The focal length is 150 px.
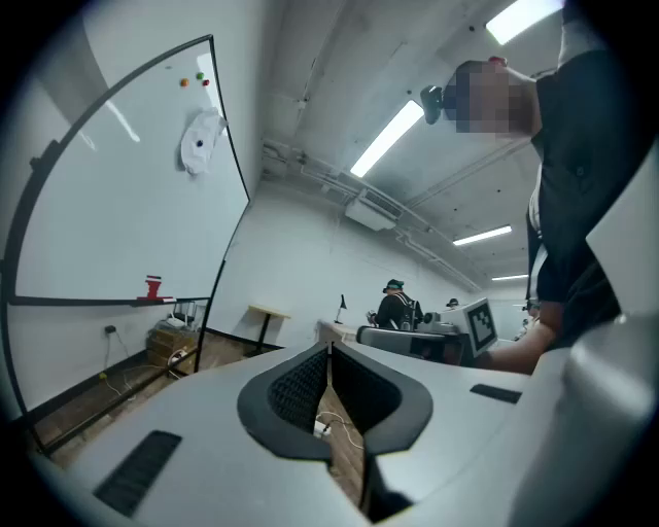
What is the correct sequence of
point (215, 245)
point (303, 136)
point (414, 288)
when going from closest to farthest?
point (215, 245) < point (303, 136) < point (414, 288)

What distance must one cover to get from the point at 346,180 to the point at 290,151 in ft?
3.578

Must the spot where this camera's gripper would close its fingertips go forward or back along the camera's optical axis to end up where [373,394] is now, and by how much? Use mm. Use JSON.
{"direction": "back", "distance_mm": 41}

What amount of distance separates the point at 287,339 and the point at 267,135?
3366 mm

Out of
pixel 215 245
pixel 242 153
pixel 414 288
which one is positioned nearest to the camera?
pixel 215 245

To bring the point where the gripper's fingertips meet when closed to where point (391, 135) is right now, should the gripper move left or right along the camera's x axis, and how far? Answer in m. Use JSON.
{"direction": "right", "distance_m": 0.623}

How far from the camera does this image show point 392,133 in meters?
1.241

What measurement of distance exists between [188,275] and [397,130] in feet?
6.798

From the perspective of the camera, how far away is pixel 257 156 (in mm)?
2064

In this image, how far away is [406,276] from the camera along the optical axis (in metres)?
3.851

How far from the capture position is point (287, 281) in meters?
2.720

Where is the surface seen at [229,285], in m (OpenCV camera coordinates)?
(-1.691, 0.365, 2.318)

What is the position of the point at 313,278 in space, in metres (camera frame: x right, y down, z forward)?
(-0.318, 0.276, 2.913)

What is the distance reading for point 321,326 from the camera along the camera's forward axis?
263.2cm

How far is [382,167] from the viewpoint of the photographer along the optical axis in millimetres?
2212

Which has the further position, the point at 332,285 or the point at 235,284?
the point at 332,285

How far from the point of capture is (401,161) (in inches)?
78.50

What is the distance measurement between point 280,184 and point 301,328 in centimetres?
283.2

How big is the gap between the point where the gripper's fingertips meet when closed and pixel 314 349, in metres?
0.024

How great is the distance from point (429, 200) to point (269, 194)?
3.038 meters

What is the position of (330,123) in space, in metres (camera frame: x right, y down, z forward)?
(-0.005, -1.883, 1.651)

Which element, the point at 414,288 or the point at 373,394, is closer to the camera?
the point at 373,394

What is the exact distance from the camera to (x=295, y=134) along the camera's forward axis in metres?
1.808

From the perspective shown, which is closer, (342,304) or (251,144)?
(251,144)

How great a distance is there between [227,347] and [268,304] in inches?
37.65

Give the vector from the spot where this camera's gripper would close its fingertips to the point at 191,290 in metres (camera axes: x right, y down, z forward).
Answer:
(-0.834, 0.107, 0.624)

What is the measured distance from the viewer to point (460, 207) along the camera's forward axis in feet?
7.739
